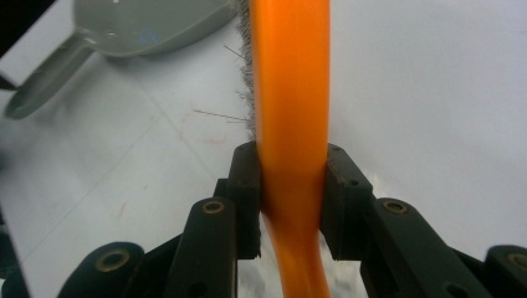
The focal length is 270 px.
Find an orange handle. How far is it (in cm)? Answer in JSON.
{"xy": [290, 21], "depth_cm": 7.7}
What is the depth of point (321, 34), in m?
0.079
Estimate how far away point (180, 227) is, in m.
0.206
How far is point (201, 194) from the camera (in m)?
0.206
